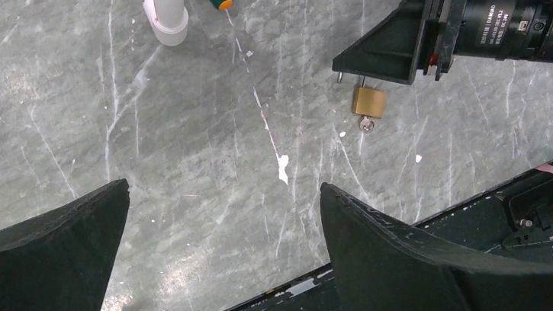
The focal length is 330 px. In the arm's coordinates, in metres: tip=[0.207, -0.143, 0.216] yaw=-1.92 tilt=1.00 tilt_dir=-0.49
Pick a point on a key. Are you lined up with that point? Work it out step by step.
Key: at (367, 124)
Going straight down, the gripper lands at: (188, 183)
Gap right in the image ≈ 0.209 m
Gap up in the image ≈ 0.072 m
Image right, in the arm's axes = (cos(yaw), sin(yaw)) = (cos(-1.92), sin(-1.92)) = (-0.342, -0.940)
Image up, in the arm's axes = (-sin(yaw), cos(yaw)) = (0.940, -0.342)
Move = gap right × image right + gap up × image up = 0.209 × (-0.342, -0.940) + 0.072 × (0.940, -0.342) = (-0.004, -0.221) m
Target = tip + move = (0.207, -0.143) + (-0.004, -0.221) = (0.203, -0.364) m
Distance to move = √((-0.004)² + (-0.221)²) = 0.221 m
Lined up (within 0.02 m)? 0.221 ≥ 0.02, so no
